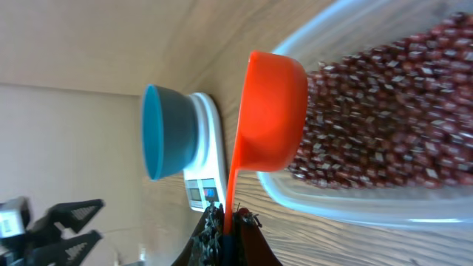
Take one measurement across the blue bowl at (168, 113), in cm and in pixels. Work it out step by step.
Real size ~ 13.6 cm
Opposite edges: (169, 89), (169, 174)
Apparent size = 174 - 89 = 85 px
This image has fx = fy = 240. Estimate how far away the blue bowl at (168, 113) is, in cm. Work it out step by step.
Distance from the camera = focal length * real size / apparent size = 240 * 13.6 / 85 = 38.4 cm
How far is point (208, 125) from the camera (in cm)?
39.2
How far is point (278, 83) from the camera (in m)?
0.10
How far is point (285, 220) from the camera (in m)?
0.28
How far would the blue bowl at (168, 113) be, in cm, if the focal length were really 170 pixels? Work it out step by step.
Distance from the camera = focal length * real size / apparent size = 170 * 13.6 / 85 = 27.2 cm
